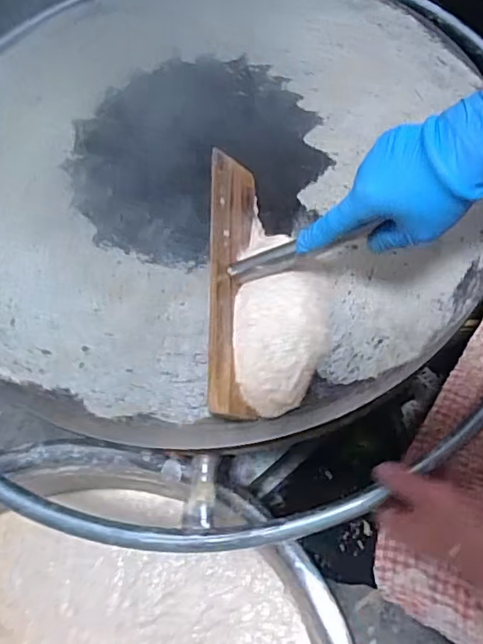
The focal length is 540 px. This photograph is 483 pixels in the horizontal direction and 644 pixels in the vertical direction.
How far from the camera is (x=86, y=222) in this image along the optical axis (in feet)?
1.793

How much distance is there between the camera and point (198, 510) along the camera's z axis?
1.549 feet

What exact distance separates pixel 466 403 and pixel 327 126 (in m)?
0.330

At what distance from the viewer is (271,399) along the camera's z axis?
1.395ft

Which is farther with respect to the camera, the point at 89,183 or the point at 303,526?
the point at 89,183

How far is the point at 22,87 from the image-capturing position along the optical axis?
62.3 cm

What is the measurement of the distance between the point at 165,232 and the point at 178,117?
0.427 ft

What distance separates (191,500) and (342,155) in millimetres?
348

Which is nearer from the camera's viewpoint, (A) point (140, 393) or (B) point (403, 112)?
(A) point (140, 393)

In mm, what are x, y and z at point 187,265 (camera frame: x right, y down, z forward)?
(-41, -55, 512)

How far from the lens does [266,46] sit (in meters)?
0.601

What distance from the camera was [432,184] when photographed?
1.048ft

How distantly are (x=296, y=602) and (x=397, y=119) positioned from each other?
0.536 m

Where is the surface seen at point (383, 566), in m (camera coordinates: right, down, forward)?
(0.130, 0.214, 0.476)

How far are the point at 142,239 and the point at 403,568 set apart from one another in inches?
14.83

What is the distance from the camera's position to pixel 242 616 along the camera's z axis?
621 mm

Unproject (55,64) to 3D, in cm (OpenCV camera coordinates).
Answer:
(-19.4, -28.9, 64.0)

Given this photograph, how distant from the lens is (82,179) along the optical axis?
562 mm

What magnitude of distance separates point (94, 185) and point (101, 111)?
9.9 cm

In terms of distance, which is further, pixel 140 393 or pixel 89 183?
pixel 89 183

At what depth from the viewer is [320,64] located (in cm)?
58.1
